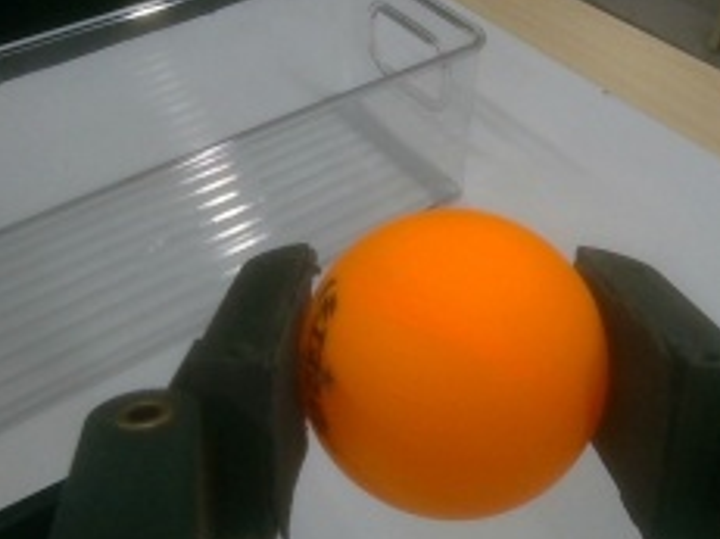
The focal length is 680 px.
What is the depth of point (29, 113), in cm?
25.8
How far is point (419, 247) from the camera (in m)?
0.080
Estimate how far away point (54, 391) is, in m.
0.227
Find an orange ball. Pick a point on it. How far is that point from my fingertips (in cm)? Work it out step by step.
Where the fingertips would meet: pixel (432, 291), depth: about 11.2 cm
Orange ball: pixel (456, 356), depth: about 7.4 cm
Forward = object depth - fingertip depth = 7.4 - 11.2 = -3.8 cm
Right of the fingertips: about 0.0 cm
Down from the fingertips: about 0.5 cm
Straight-line distance = sqrt(forward^2 + right^2 + down^2) = sqrt((-3.8)^2 + 0.0^2 + 0.5^2) = 3.8 cm
